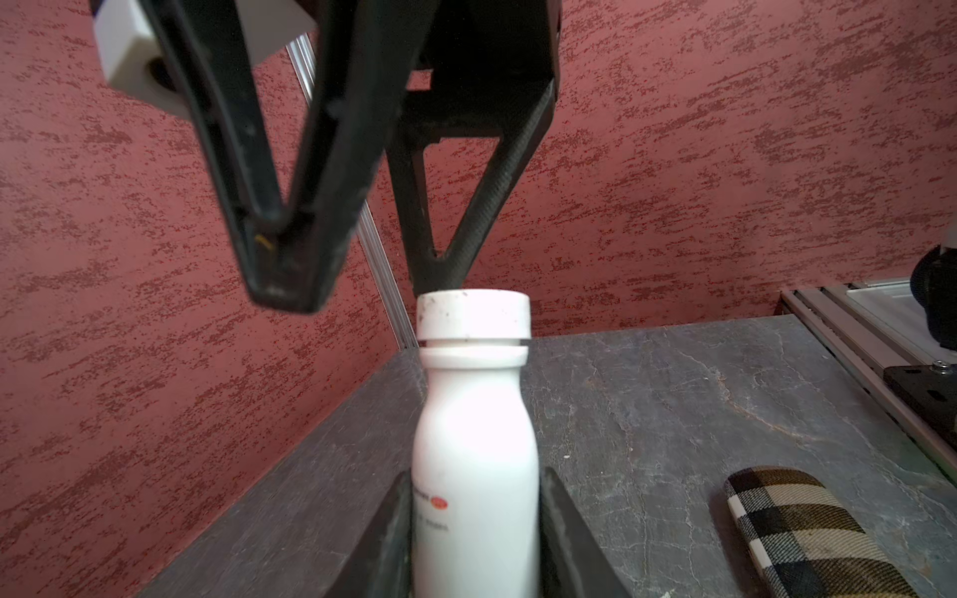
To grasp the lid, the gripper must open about 1 centimeter.
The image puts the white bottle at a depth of 8 centimeters.
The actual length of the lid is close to 3 centimeters.
